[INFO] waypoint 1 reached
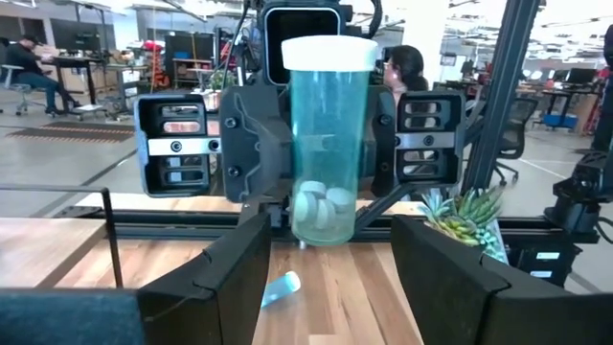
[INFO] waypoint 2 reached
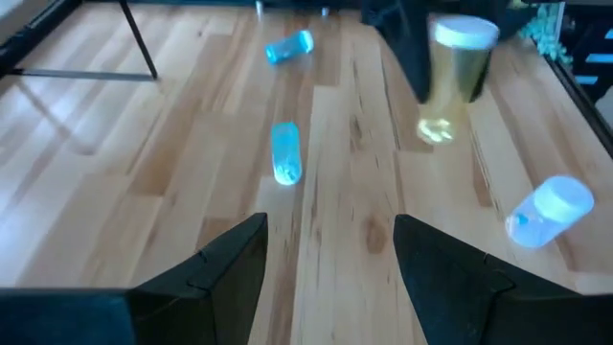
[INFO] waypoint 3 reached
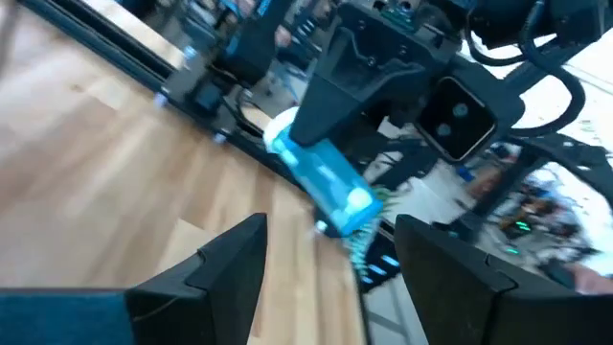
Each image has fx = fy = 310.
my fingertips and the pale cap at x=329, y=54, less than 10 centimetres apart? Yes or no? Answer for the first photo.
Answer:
Yes
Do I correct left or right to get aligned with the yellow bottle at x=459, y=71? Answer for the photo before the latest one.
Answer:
Right
